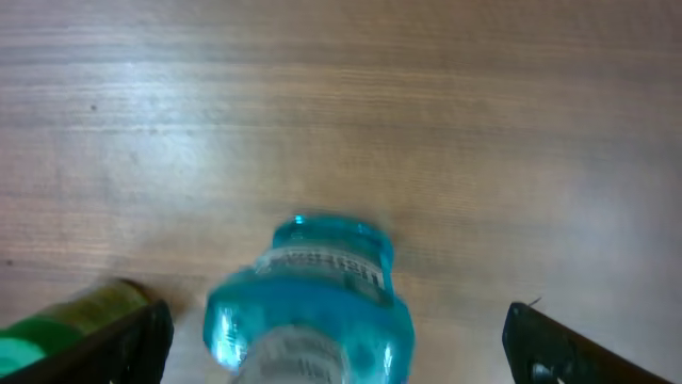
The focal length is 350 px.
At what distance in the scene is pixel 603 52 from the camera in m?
0.216

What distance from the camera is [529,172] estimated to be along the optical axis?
229 mm

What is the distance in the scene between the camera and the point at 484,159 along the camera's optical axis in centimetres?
23.0

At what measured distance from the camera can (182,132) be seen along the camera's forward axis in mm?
244

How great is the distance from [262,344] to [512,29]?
23.2 cm

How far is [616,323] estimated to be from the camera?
237 millimetres

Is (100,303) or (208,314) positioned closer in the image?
(208,314)

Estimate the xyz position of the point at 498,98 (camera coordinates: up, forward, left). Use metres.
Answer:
(0.060, 0.224, -0.105)

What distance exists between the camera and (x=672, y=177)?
222 millimetres

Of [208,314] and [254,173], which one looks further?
[254,173]

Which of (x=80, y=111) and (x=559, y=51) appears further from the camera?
(x=80, y=111)

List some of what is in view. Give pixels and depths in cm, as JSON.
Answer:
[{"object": "bottle", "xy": [309, 309], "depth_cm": 11.4}]

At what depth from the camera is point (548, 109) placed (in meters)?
0.223

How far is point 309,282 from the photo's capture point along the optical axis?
124 millimetres

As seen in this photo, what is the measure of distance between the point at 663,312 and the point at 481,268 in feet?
0.412

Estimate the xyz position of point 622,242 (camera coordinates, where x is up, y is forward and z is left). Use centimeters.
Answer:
(-3.5, 23.0, -19.2)

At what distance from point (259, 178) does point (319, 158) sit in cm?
4.5

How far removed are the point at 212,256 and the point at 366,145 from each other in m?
0.138
